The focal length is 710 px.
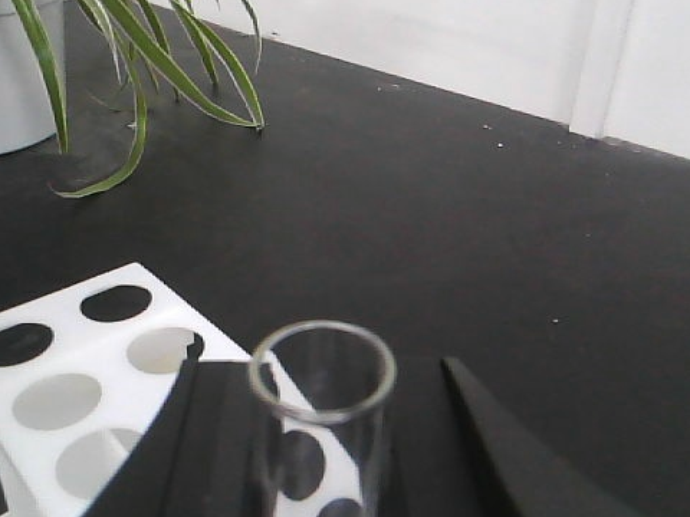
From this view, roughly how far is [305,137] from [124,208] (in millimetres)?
186

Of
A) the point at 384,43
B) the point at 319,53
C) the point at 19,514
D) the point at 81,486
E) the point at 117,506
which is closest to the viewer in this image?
the point at 117,506

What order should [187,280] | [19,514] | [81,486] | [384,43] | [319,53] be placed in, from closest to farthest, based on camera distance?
[81,486] < [19,514] < [187,280] < [384,43] < [319,53]

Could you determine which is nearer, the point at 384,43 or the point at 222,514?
the point at 222,514

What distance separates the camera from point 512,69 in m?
0.666

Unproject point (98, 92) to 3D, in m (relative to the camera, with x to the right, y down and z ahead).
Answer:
(-0.240, -0.162, 0.677)

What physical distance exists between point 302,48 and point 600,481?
648 millimetres

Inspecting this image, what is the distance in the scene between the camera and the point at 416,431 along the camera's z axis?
0.321ft

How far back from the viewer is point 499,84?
0.680 meters

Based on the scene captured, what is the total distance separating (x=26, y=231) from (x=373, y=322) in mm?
236

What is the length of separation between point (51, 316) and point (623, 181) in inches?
17.87

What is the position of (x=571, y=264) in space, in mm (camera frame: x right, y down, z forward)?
(141, 4, 452)

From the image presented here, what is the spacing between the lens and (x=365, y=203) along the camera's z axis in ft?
1.675

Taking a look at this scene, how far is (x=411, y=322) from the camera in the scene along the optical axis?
394 millimetres

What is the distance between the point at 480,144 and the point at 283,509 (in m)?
0.543

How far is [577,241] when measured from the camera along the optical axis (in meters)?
0.476

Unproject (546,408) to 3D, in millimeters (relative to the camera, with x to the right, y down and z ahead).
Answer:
(95, 71, 345)

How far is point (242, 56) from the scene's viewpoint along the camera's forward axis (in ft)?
2.627

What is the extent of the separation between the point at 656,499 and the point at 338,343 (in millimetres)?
253

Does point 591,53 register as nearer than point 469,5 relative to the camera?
Yes

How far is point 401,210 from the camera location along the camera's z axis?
503mm

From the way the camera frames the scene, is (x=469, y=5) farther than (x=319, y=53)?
No

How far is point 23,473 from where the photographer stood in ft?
0.589
